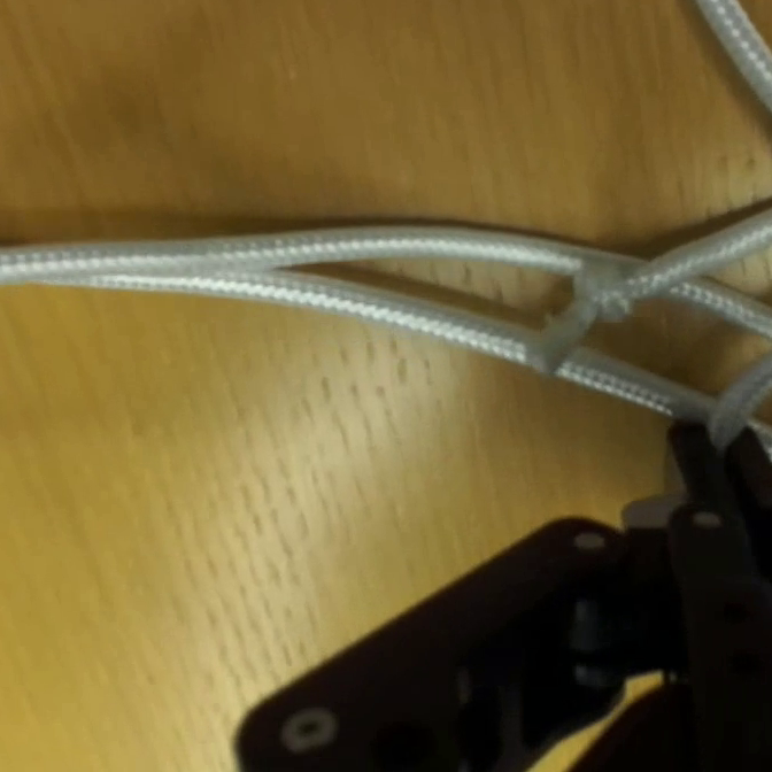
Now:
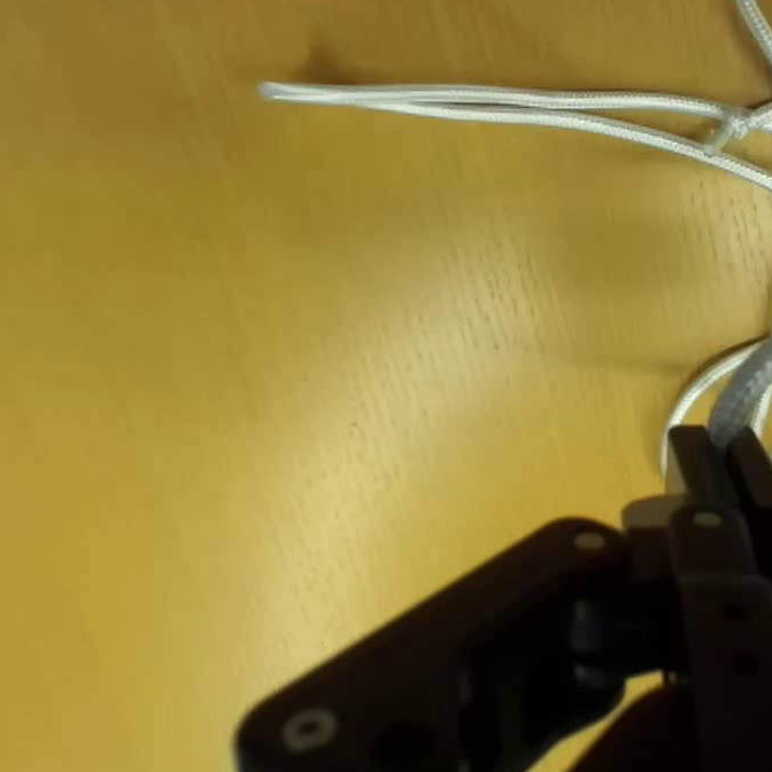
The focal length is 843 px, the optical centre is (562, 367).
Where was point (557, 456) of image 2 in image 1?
out of view
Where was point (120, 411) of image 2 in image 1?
out of view
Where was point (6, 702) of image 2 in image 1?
out of view
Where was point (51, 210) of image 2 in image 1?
out of view
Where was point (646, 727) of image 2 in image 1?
on the gripper
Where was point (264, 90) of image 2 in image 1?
out of view
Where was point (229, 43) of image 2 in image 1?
out of view
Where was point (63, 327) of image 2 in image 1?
out of view
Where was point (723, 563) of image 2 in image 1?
on the gripper
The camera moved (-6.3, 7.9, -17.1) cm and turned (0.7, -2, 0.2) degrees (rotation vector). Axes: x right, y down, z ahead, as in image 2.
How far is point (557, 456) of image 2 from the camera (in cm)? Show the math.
In image 1: out of view, so can't triangulate
Estimated depth ~ 37.8 cm
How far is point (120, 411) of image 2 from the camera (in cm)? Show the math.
In image 1: out of view, so can't triangulate
Estimated depth ~ 38.5 cm
